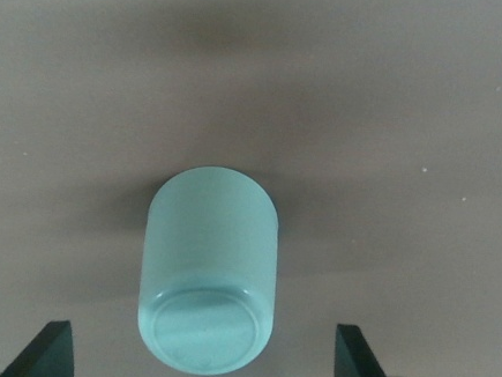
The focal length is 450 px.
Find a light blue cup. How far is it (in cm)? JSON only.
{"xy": [208, 276], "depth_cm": 17.6}
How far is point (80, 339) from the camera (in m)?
0.293
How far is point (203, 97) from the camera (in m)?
0.228
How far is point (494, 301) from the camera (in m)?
0.287
